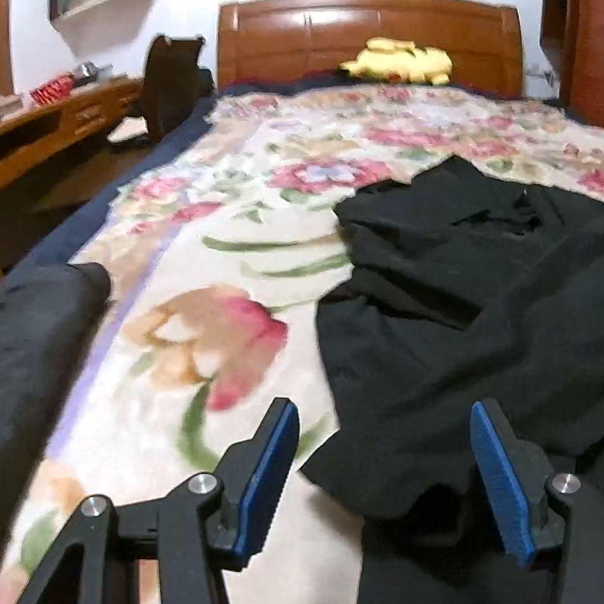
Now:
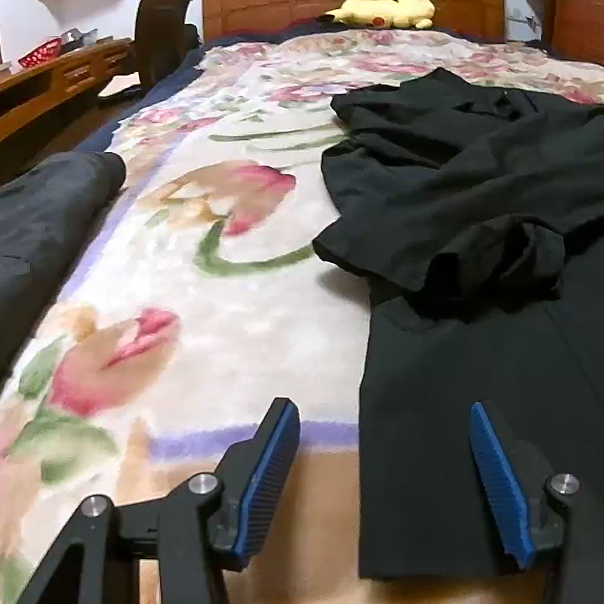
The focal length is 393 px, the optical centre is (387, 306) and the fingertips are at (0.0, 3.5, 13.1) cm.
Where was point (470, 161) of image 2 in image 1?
[483, 339]
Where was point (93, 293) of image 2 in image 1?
[80, 461]
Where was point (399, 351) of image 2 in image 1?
out of view
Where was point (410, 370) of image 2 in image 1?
out of view
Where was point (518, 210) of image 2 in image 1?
[531, 416]
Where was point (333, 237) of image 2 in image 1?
[322, 465]
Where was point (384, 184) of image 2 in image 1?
[384, 364]
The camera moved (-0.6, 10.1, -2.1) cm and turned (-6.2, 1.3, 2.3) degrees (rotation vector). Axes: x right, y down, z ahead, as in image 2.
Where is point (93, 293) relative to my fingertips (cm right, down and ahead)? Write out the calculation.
In image 1: (80, 461)
Lens distortion: too large to triangulate
Depth ~ 21.3 cm
Right of the camera ~ -20.1 cm
Down from the camera ~ -0.9 cm
Offset = (right, down, depth) - fingertips = (-20.1, -0.9, 21.3) - (0.0, 3.5, 13.1) = (-20.1, -4.4, 8.2) cm
Between the fingers? no
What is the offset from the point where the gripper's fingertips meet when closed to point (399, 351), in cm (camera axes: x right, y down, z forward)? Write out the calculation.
In image 1: out of view, so can't triangulate
Depth ~ 15.5 cm
Right of the camera = (x - centre x) * depth / focal length = (399 - 387) * 15.5 / 393 = 0.5 cm
Down from the camera = (y - centre y) * depth / focal length = (351 - 306) * 15.5 / 393 = 1.8 cm
Offset = (right, down, depth) - fingertips = (0.5, 1.8, 15.5) - (0.0, 3.5, 13.1) = (0.5, -1.7, 2.4) cm
Between the fingers? no
